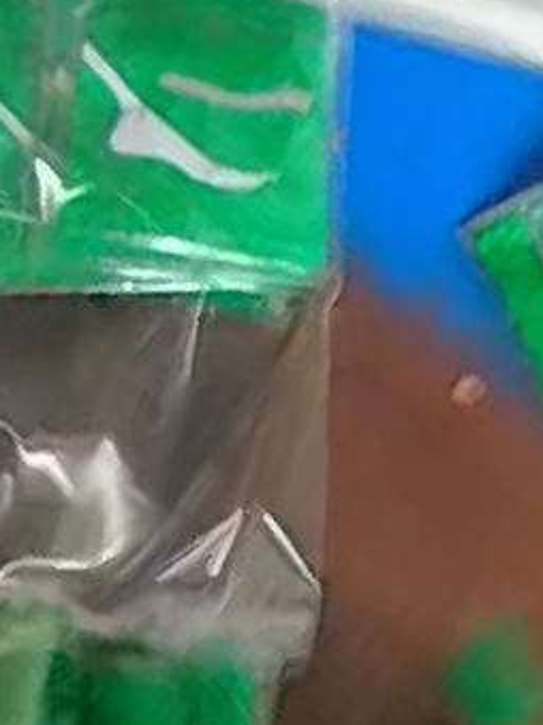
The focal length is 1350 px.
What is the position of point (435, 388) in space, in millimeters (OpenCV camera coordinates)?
(58, 8, 482)

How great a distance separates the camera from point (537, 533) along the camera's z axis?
0.457 metres

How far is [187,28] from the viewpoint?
1.732 feet

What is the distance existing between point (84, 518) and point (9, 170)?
0.130 meters

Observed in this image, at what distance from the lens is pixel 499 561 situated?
0.453m

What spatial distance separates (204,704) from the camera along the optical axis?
31.5cm

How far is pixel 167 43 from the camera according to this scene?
521 millimetres

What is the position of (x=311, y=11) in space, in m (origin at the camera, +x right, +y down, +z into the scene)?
(0.016, -0.145, 0.547)

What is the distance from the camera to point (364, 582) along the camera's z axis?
17.68 inches

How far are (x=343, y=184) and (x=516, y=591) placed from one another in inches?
6.37

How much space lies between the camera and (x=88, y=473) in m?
0.459

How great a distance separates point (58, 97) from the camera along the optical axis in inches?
19.74

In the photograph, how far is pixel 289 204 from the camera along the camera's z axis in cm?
50.1

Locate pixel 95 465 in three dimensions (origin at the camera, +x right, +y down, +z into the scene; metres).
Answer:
(-0.059, 0.034, 0.461)

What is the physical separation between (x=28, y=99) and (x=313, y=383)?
15.4cm

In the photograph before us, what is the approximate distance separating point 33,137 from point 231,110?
0.077 metres

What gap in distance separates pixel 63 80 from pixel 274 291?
11.5 centimetres
